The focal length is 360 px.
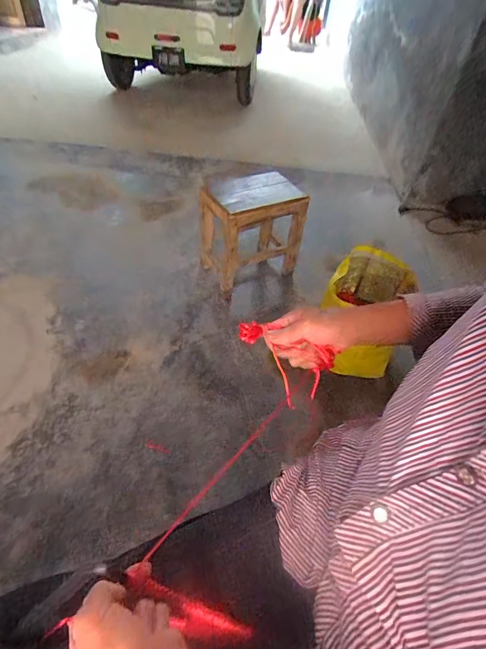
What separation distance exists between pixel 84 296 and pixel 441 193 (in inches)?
54.72

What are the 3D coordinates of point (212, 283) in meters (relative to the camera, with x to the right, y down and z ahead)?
(-0.099, -0.136, 1.173)

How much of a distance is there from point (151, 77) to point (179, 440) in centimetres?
218.2

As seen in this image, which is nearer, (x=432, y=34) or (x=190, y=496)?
(x=190, y=496)

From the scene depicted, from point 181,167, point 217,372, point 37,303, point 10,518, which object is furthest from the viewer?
point 181,167

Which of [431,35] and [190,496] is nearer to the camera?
[190,496]

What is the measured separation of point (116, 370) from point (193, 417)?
246mm

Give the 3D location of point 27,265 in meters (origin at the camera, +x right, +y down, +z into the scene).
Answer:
(-0.731, -0.200, 1.207)

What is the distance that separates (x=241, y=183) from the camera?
1.03 metres

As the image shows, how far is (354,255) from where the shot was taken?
0.94m

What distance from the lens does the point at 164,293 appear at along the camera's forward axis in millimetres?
1143

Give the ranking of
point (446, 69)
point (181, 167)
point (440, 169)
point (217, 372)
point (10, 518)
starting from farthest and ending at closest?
point (181, 167) > point (440, 169) > point (446, 69) > point (217, 372) > point (10, 518)

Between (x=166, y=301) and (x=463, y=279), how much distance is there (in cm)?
114.0

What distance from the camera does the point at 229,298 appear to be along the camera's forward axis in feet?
3.76

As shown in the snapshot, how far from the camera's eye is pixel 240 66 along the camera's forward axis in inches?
73.79

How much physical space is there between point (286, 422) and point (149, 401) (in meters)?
0.34

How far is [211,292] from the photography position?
115.9cm

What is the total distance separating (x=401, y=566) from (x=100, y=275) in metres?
1.23

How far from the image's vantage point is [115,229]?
1.32 m

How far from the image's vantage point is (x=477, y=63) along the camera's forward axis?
115.6 centimetres

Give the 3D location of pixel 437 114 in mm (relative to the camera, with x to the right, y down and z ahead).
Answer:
(696, -753, 1276)

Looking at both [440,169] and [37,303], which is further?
[440,169]

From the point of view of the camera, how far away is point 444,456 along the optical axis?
273 millimetres
